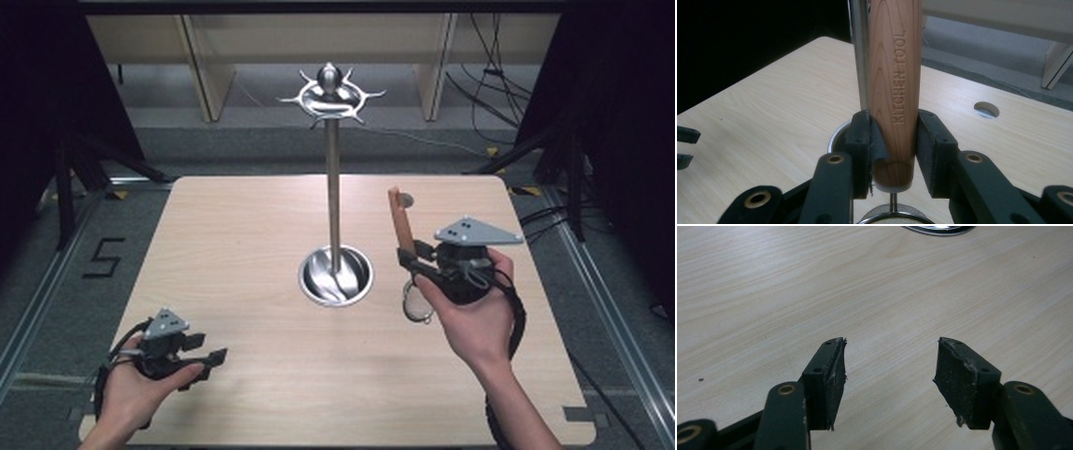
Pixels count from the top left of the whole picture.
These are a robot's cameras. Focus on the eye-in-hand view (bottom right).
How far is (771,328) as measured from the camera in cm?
16.5

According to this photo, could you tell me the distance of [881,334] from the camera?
0.173 m

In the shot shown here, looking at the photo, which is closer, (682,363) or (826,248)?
(682,363)

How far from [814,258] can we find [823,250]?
1.3 cm

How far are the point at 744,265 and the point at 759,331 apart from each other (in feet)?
0.248

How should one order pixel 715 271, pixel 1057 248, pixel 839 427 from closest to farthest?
pixel 839 427
pixel 715 271
pixel 1057 248

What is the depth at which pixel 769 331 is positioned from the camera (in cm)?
16.3

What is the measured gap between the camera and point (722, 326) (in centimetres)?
16.1

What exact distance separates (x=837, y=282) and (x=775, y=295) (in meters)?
0.057

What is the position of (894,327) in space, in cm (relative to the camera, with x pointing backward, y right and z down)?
(-17.7, 1.7, -1.0)

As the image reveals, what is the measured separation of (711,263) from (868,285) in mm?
148

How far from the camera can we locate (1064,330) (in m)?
0.196

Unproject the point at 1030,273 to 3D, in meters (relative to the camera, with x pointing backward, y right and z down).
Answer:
(-0.228, 0.176, -0.074)

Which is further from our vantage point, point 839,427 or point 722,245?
point 722,245

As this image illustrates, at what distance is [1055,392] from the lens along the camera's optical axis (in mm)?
166

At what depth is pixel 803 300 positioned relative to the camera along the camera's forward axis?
179 mm

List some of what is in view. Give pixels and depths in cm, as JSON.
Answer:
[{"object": "pale wooden table", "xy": [770, 296], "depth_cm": 17.8}]

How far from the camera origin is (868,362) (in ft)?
0.527
